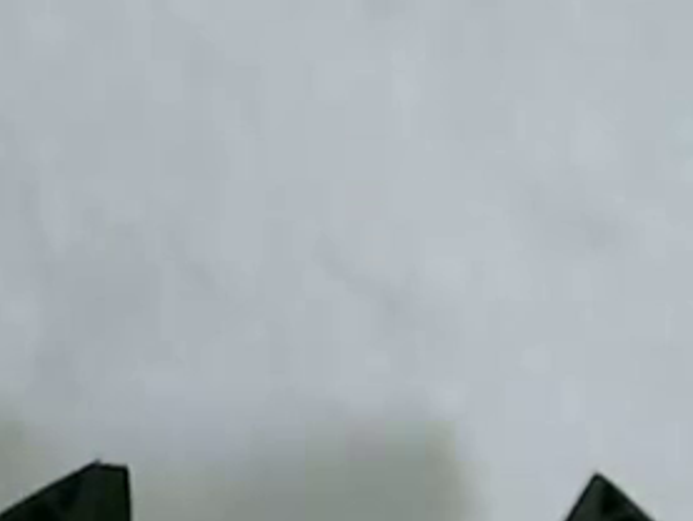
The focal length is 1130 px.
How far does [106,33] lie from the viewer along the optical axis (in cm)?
14.7

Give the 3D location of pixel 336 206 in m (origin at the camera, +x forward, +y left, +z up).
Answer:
(0.145, 0.001, 0.007)

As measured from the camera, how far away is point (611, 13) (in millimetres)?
152

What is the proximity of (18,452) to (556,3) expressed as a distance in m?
0.089

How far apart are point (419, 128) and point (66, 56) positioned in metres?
0.046

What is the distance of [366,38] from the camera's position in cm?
14.9

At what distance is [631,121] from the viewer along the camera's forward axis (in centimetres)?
15.0

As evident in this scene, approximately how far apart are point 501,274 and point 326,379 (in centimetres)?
2.5

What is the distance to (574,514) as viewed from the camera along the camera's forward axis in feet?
0.396

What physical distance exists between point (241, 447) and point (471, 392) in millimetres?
29

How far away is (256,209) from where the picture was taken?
0.144 m

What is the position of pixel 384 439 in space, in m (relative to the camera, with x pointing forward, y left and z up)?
(0.140, -0.005, -0.022)

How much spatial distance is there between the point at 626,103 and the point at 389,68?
1.17 inches

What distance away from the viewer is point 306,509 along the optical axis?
0.451ft

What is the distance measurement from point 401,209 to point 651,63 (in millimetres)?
36

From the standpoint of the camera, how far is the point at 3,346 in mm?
138

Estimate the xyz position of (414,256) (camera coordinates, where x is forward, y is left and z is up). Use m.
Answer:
(0.144, -0.008, 0.000)

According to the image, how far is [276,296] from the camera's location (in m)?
0.142
